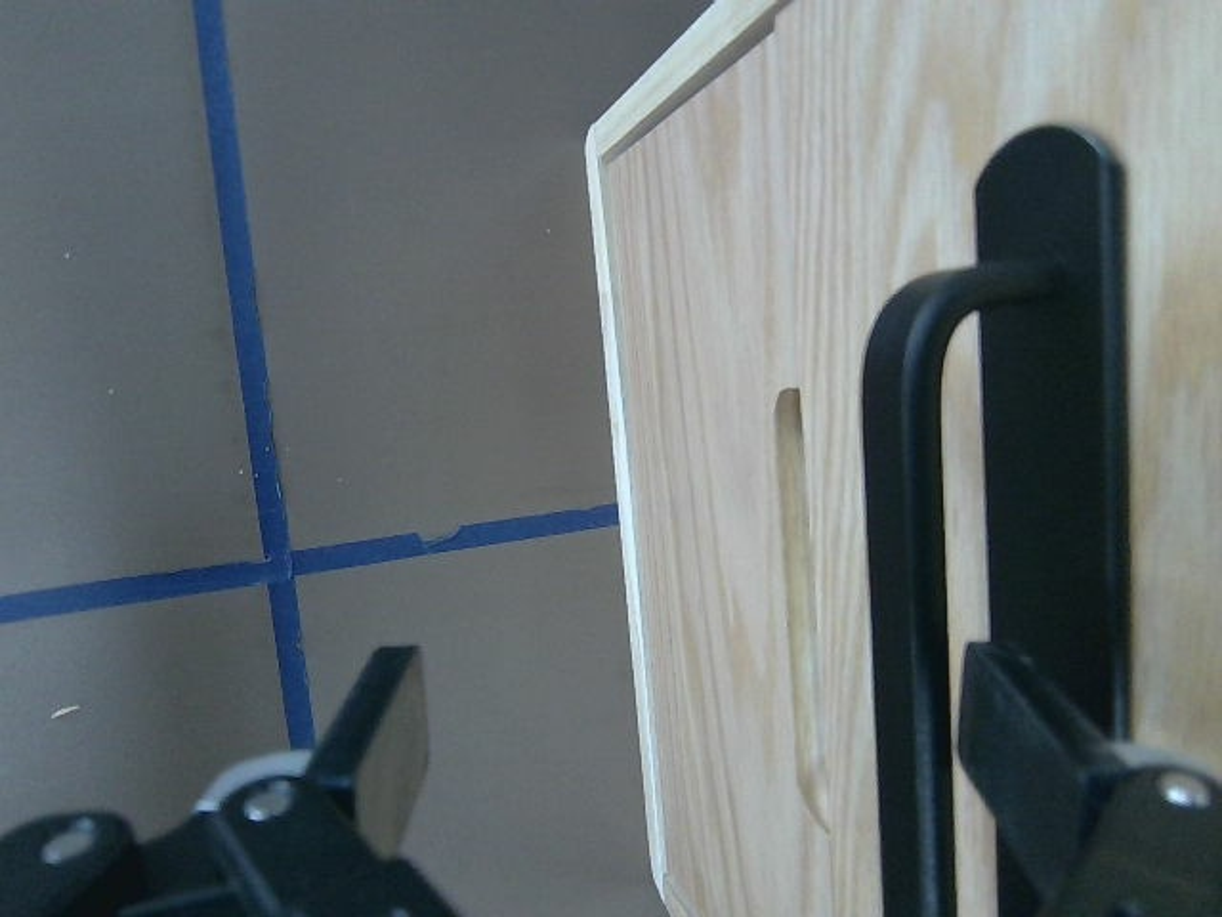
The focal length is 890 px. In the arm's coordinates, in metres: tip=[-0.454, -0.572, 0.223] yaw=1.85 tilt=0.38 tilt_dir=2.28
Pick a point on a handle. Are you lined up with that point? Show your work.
Handle: at (913, 572)
Where the gripper would land: (484, 525)
Gap right in the image ~ 0.026 m
Gap up in the image ~ 0.021 m (measured parallel to the ground, though from here the point appears below the landing spot)
Image right, in the arm's axes = (cos(yaw), sin(yaw)) = (cos(1.85), sin(1.85)) = (-0.276, 0.961)
Image up, in the arm's axes = (-sin(yaw), cos(yaw)) = (-0.961, -0.276)
Move = gap right * image right + gap up * image up = 0.026 * (-0.276, 0.961) + 0.021 * (-0.961, -0.276) = (-0.027, 0.019) m
Goal = tip + move = (-0.454, -0.572) + (-0.027, 0.019) = (-0.481, -0.553) m
Length of the move = sqrt((-0.027)**2 + 0.019**2) = 0.033 m
Lined up (within 0.02 m)? 0.033 >= 0.02, so no
